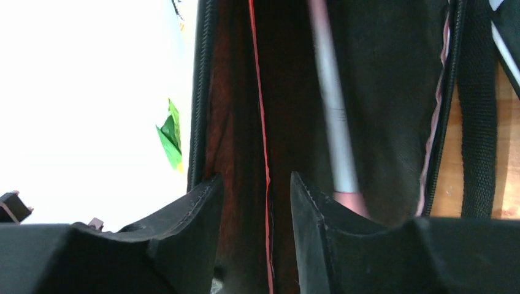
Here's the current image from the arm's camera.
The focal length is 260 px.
How far ahead of your fingertips is the black strap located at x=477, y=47, counting only the way the gripper faces? (in centimetres) Leave out the unit.
4.8
Align with the black strap: left or right?
right
